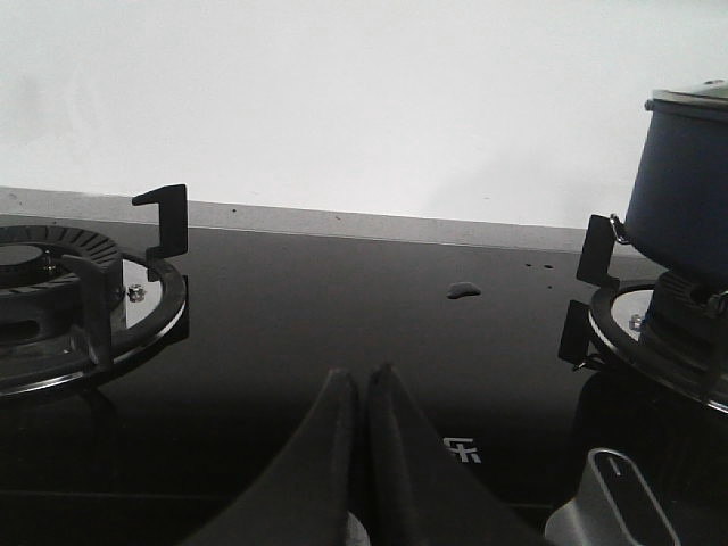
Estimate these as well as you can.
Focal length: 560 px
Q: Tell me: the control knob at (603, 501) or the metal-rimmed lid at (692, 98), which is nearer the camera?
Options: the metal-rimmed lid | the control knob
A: the control knob
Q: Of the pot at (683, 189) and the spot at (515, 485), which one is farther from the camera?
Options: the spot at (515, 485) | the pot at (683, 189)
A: the pot at (683, 189)
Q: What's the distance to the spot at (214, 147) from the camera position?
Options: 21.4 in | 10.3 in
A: 21.4 in
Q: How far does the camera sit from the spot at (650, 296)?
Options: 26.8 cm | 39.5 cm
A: 39.5 cm
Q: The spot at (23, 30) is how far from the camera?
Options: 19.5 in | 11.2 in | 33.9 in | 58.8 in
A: 19.5 in
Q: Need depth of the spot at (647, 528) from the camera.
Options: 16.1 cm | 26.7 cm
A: 16.1 cm
